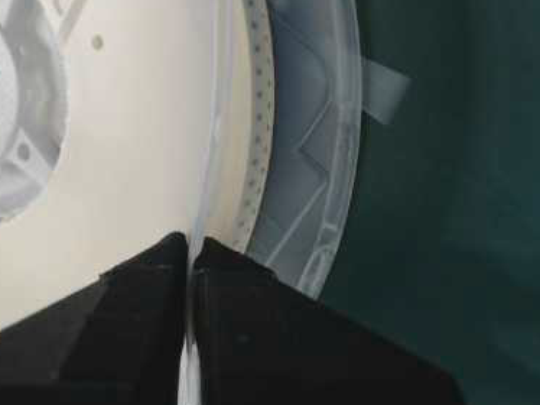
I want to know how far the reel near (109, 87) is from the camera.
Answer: Roughly 7.3 inches
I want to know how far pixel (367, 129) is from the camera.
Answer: Roughly 6.4 inches
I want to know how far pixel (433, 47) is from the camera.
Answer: Roughly 6.2 inches
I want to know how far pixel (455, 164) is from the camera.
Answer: Roughly 6.2 inches
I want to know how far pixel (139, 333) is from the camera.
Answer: Roughly 4.1 inches
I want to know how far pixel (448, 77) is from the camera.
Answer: Roughly 6.1 inches
